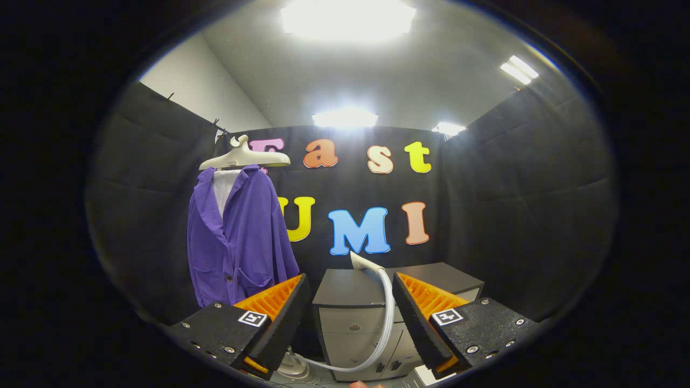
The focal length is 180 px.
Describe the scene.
A garment hangs on a pale hanger at the left, in front of dark curtains decorated with colourful letters. Low cabinets stand near the centre with a pale hose in front of them, and two gripper jaws with orange inner faces reach in from below. Bright lights shine from the ceiling.
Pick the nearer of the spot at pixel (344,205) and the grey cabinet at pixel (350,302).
grey cabinet at pixel (350,302)
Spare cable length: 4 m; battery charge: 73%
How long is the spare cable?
4 m
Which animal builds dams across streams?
The beaver
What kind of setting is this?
An indoor space enclosed by black curtains
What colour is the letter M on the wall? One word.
Blue
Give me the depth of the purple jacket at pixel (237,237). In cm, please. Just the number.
41.3
